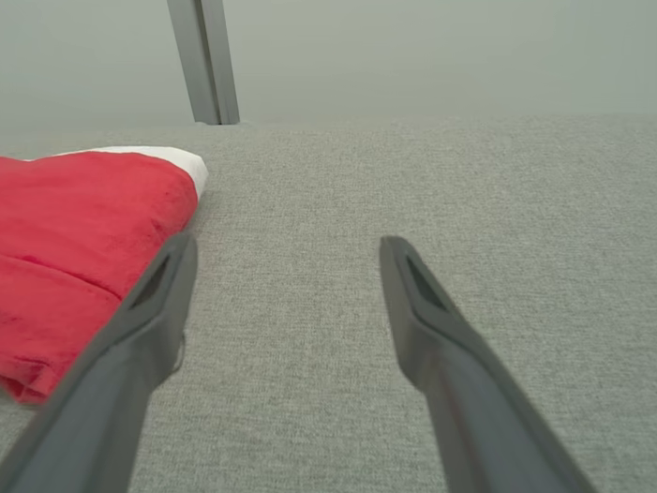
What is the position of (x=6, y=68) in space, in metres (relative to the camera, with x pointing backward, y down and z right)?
(-0.668, -0.287, -0.521)

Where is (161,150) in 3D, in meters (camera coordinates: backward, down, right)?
(-0.282, -0.061, -0.106)

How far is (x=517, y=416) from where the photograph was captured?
2.76 inches

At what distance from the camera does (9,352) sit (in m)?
0.172

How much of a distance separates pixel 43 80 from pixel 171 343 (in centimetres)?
79.1

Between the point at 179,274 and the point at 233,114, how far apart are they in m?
0.683

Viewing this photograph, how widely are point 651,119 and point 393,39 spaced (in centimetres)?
34.7

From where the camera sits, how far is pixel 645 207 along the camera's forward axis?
0.986 ft

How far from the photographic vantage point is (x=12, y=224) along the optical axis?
217mm

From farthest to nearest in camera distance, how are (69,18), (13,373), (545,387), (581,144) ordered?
1. (69,18)
2. (581,144)
3. (545,387)
4. (13,373)

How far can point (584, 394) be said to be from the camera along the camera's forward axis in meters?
0.202

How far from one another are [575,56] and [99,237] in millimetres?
698

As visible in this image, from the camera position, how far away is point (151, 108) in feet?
2.349

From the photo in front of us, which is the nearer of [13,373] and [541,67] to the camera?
[13,373]

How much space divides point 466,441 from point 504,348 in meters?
0.159

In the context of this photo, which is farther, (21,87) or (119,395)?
(21,87)

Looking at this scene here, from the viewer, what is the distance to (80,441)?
0.194 ft

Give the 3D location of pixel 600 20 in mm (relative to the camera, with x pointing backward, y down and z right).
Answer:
(-639, -305, 365)

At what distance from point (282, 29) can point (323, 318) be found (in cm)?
54.4

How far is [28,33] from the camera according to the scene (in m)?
0.634

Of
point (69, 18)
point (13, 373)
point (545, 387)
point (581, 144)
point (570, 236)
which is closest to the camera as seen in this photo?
point (13, 373)

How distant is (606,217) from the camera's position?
0.951 feet

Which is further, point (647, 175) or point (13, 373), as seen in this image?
point (647, 175)
